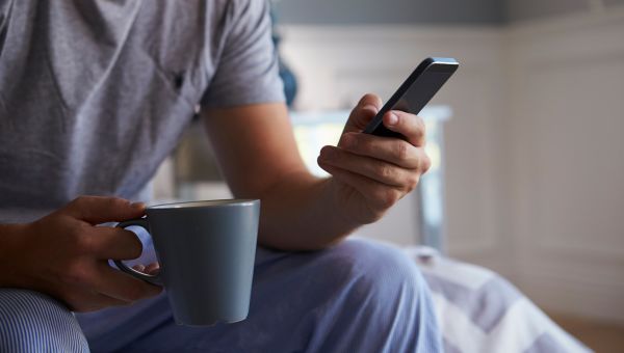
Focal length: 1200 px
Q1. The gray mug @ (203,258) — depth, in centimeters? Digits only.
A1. 93.1

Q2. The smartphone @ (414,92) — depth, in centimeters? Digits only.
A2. 96.2

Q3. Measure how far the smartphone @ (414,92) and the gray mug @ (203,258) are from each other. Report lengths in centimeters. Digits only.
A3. 21.4

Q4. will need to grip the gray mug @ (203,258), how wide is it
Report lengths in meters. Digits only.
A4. 0.096

